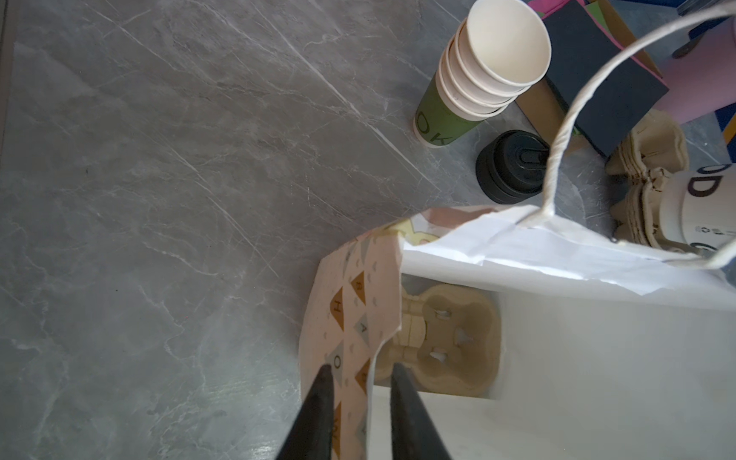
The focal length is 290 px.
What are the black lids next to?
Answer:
The stack of paper cups
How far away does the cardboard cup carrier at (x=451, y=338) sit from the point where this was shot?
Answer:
35 cm
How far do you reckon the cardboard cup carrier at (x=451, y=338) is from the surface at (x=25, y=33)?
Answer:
59 cm
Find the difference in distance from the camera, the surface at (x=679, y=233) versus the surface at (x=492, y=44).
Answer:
13 cm
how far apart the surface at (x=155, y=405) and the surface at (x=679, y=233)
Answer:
66 cm
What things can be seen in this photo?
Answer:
A paper bag with a rope handle, stacked paper cups, black lids, molded cup carriers and some dark flat items are on a grey surface.
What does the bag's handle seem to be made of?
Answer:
It seems to be made of twisted white paper or cord.
